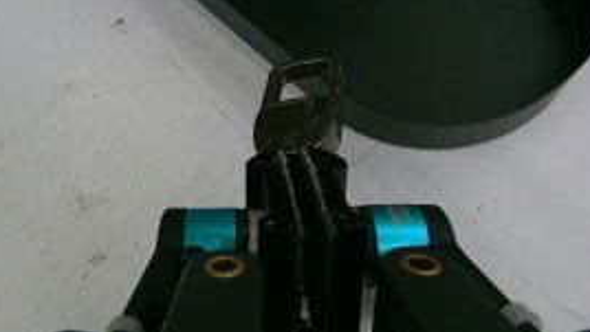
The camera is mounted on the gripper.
1. Which is farther out, the tray located at (439,7) or the spot at pixel (238,278)?
The tray located at (439,7).
2. For this image, determine the depth of the spot at pixel (179,192). Report lengths in centimetres. No need to be exact.
24 cm.
3. What is the depth value of the spot at pixel (108,34)? Report lengths in centimetres. No need to be exact.
28 cm.
4. Report the depth value at the spot at pixel (197,102). Report lengths in centimetres. No need to be exact.
26 cm.
